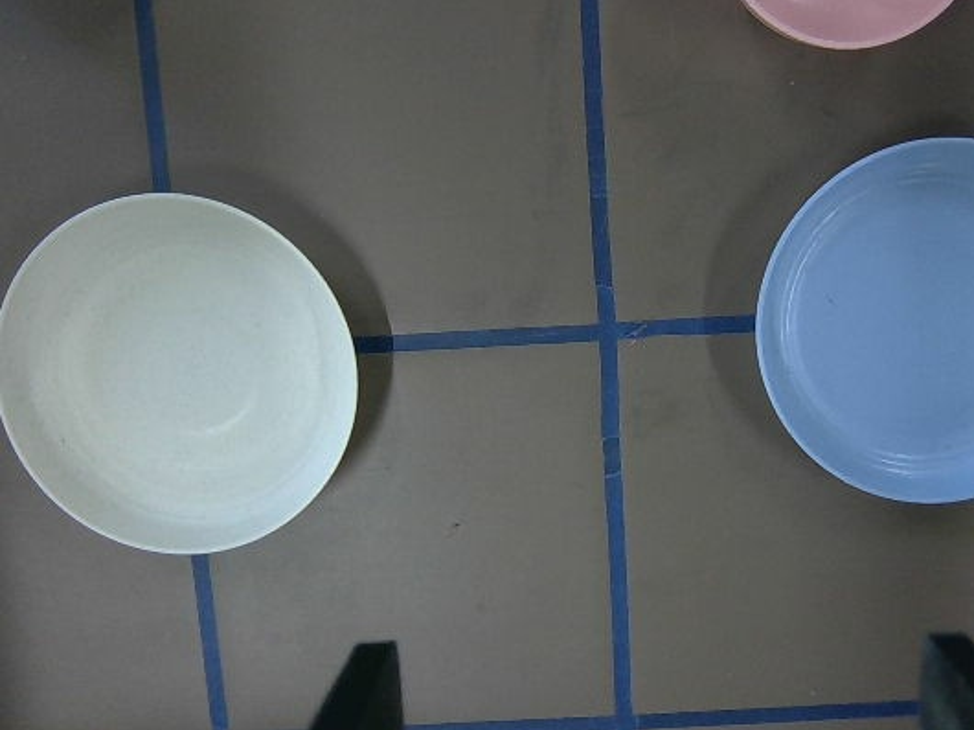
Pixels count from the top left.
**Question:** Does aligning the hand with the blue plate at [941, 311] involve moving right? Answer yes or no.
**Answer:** Yes.

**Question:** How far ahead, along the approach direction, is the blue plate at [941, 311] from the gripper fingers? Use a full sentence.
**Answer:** Moving straight along its axis, the tool tip reaches the level of the blue plate at [941, 311] after 333 mm.

